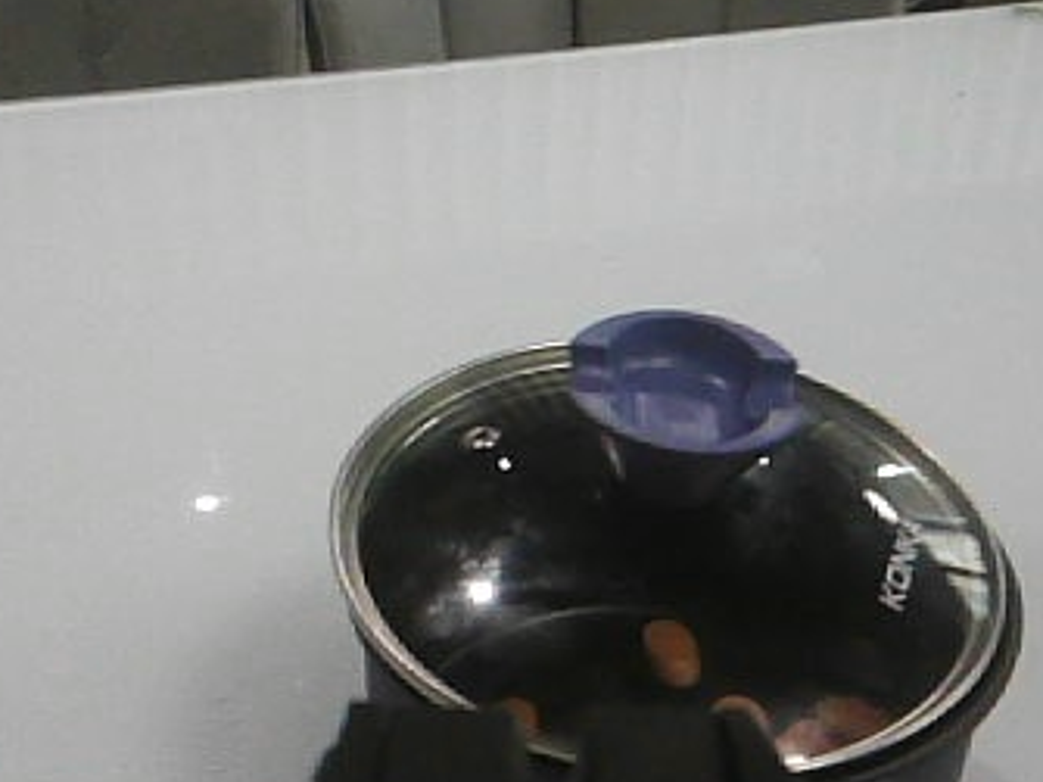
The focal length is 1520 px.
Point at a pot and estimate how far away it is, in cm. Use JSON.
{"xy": [561, 462], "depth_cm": 45.9}
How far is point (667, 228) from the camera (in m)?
0.746
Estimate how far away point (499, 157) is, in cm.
81.1
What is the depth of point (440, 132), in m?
0.835
